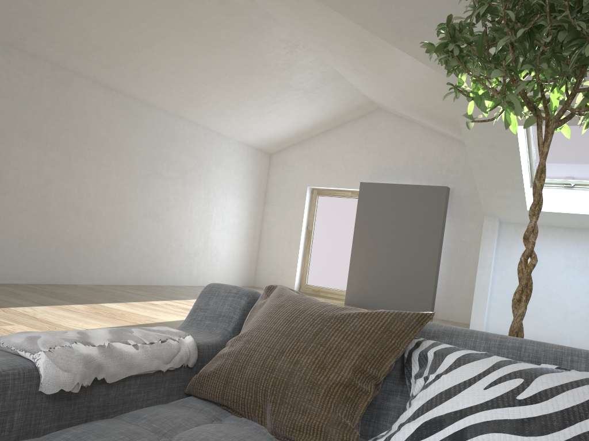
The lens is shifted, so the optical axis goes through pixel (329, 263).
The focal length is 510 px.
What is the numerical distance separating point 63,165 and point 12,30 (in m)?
1.63

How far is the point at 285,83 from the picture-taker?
794 centimetres

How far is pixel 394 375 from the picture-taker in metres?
1.28

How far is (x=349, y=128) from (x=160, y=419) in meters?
9.14

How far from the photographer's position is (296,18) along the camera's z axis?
582 cm

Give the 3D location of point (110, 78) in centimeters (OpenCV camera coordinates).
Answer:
(-296, -249, 690)

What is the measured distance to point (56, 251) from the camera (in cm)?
668

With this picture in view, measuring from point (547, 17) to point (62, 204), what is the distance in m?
6.69

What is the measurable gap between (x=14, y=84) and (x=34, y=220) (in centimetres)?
162

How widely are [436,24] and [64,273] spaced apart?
5.52m

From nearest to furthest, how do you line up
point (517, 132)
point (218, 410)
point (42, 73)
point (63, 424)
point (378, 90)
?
point (63, 424), point (218, 410), point (517, 132), point (42, 73), point (378, 90)

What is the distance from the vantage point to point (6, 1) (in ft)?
17.2

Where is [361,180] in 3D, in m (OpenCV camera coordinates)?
(0.60, -1.56, 9.61)

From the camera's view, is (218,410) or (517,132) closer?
(218,410)

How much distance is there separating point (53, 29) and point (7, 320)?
360 centimetres

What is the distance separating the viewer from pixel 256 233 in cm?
1049

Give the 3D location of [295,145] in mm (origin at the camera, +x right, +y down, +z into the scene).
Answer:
(-686, -2375, 10325)

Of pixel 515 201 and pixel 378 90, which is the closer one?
pixel 515 201

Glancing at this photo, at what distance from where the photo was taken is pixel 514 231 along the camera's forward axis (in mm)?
7491

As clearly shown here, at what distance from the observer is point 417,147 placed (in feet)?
30.0

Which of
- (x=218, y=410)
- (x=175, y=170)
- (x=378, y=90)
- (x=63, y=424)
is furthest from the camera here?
(x=175, y=170)

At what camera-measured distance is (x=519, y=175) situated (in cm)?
634

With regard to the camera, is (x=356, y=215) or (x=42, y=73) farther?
(x=356, y=215)
